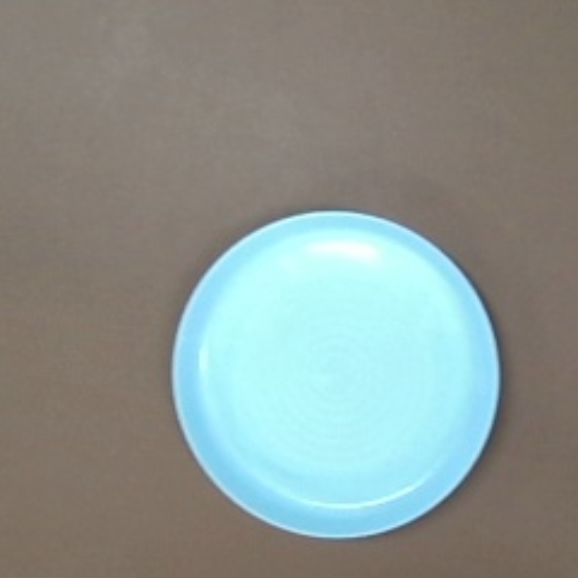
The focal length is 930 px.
the pale blue plate breadth: 7.4 inches
sensor-to-pale blue plate distance: 21.1 inches
